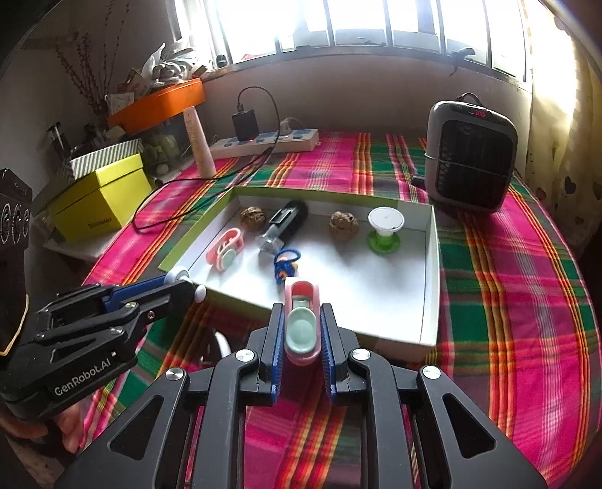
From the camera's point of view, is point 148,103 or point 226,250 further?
point 148,103

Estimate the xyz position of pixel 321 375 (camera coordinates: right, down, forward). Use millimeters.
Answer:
(16, 87, 147)

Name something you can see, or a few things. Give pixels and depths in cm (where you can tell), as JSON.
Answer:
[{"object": "power strip", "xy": [263, 141], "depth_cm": 43.6}, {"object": "yellow box", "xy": [100, 201]}, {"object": "grey heater", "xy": [470, 154], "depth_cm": 18.7}]

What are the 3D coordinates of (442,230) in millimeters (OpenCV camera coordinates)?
(161, -25, 223)

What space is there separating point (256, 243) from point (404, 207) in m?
0.160

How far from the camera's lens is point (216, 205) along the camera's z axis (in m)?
0.261

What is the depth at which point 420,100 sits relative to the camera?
40.6 cm

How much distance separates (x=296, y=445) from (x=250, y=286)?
0.470 ft

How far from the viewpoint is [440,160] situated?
212 mm

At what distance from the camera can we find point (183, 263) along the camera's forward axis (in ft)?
0.743

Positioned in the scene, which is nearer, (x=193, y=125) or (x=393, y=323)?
(x=393, y=323)

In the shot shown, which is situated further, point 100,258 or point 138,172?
point 138,172

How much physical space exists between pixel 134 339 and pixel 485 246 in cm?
30.8

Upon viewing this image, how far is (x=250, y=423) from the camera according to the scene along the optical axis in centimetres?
12.7

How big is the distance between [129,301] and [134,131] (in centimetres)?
55.8

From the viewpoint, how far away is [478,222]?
222 mm

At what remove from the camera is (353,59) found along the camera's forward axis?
38.9 centimetres

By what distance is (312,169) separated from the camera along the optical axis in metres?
0.358
